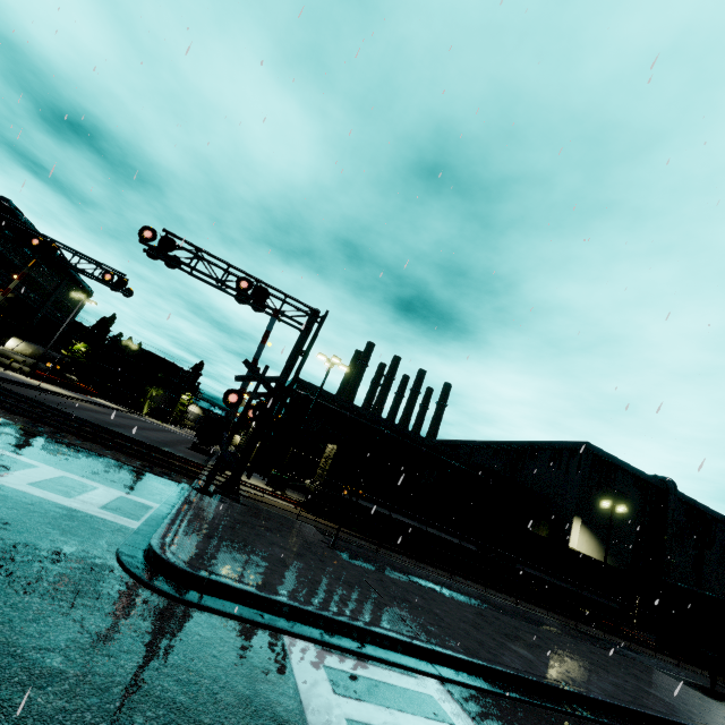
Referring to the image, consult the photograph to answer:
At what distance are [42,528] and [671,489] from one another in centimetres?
5410

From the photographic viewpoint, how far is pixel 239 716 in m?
3.48

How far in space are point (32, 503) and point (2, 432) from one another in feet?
21.7

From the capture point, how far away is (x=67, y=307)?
54.3 m

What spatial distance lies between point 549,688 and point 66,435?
1713cm

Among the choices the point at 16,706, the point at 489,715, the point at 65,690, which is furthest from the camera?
the point at 489,715

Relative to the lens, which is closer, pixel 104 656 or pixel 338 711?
pixel 104 656

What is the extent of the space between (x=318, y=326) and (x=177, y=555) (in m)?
11.8

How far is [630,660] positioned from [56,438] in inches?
956

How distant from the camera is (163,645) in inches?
160

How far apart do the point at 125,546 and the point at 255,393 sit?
817cm

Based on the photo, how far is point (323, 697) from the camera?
4.33m

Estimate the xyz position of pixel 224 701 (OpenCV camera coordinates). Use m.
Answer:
(-1.36, 3.36, 3.59)

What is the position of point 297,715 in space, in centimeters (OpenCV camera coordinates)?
(-69, 373, 383)

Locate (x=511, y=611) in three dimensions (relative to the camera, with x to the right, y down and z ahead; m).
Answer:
(6.84, 11.41, 16.64)

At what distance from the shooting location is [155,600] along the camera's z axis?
4.94 metres

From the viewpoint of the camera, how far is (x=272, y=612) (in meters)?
5.84

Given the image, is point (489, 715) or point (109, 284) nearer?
point (489, 715)

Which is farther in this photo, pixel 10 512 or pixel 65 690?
pixel 10 512

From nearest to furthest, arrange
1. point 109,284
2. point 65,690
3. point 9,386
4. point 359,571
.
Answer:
point 65,690 → point 359,571 → point 109,284 → point 9,386

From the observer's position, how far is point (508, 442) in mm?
49312

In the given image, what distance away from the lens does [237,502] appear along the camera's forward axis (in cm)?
1397

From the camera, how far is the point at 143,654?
3.79m
